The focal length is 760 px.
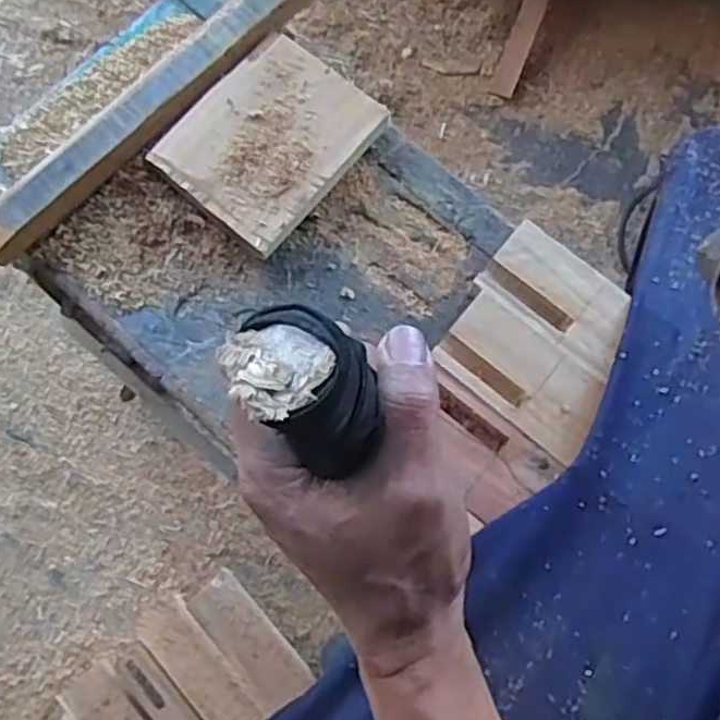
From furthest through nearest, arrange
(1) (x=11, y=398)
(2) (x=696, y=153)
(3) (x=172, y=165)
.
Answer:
(1) (x=11, y=398)
(2) (x=696, y=153)
(3) (x=172, y=165)

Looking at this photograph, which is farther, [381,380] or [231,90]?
[231,90]

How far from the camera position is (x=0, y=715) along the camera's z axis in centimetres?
93.0

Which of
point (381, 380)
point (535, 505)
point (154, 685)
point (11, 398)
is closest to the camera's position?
point (381, 380)

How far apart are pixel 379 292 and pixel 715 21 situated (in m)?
0.918

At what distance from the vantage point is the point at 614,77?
1.131 metres

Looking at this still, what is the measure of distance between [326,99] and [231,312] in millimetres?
169

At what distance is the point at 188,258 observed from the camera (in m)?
0.542

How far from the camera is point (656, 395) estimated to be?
490 millimetres

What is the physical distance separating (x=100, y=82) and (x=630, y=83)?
2.791 ft

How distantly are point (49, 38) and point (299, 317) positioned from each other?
1072mm

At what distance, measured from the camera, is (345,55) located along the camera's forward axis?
3.604 feet

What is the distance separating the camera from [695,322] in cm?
51.5

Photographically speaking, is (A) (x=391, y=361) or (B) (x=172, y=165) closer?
(A) (x=391, y=361)

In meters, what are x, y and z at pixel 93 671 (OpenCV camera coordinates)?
(-0.321, 0.373, 0.925)

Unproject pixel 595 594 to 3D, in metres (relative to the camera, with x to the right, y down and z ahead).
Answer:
(0.132, 0.131, 0.439)

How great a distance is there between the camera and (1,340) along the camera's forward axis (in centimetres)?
102.1

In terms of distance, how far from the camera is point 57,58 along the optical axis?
1.097 meters

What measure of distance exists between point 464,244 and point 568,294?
85 mm

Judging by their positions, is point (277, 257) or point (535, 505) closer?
point (535, 505)

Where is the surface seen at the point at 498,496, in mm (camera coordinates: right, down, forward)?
(87, 85, 487)

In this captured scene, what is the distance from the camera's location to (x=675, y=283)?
53.0 centimetres

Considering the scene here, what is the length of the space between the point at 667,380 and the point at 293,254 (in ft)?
0.873
